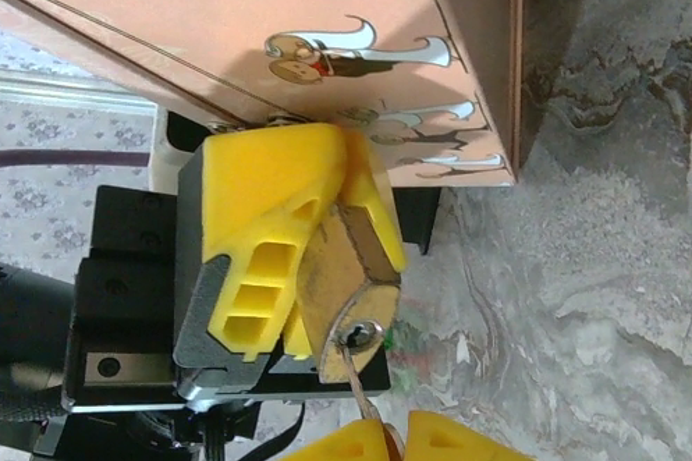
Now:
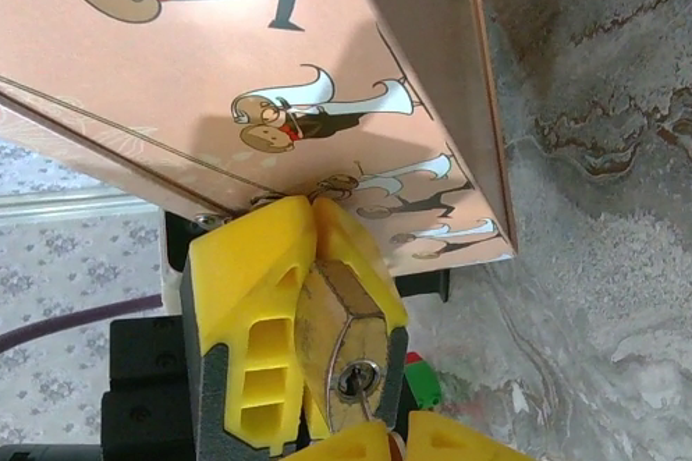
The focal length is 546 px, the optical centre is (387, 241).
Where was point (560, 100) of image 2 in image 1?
[561, 49]
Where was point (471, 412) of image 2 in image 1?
[416, 361]
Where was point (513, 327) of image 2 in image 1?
[471, 279]
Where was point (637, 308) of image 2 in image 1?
[589, 265]
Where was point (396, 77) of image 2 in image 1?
moved
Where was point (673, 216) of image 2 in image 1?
[643, 173]
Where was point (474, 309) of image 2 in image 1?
[438, 260]
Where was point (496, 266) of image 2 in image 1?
[467, 217]
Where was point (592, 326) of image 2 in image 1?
[544, 281]
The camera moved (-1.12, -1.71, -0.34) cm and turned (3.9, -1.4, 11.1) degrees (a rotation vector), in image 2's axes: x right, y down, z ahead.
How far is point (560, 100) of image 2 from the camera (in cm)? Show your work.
Match in image 1: (561, 49)
Lens distortion: small
Corrected for the turn = (561, 49) rotated by (-3.9, 1.4, -11.1) degrees = (535, 58)
Parallax in y = 58 - 100 = -42 px
Pixels from centre = 58 - 241 = -183 px
Depth = (focal length * move down - pixels from centre * move ahead) / parallax = (546 * (-1.71) - (-183) * (-0.34)) / (-42) = (-933.66 - 62.22) / (-42) = -995.88 / (-42) = 23.7 cm
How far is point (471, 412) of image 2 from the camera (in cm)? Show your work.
Match in image 1: (416, 361)
Lens distortion: small
Corrected for the turn = (416, 361) rotated by (-3.9, 1.4, -11.1) degrees = (457, 391)
Parallax in y = 391 - 412 = -21 px
Pixels from centre = 391 - 241 = 150 px
Depth = (focal length * move down - pixels from centre * move ahead) / parallax = (546 * (-1.71) - 150 * (-0.34)) / (-21) = (-933.66 - (-51)) / (-21) = -882.66 / (-21) = 42.0 cm
